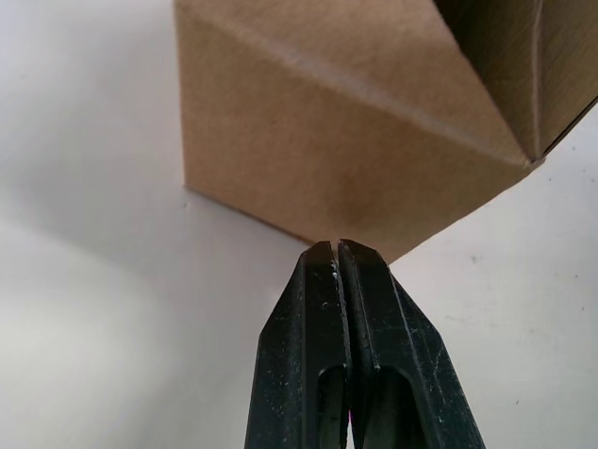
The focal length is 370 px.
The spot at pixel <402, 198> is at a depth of 8.1 centimetres.
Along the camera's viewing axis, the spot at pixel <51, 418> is 8.4 centimetres out.
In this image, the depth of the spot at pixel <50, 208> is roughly 9.9 centimetres.
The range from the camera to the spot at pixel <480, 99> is 6.5 centimetres.
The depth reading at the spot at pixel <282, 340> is 6.2 centimetres.
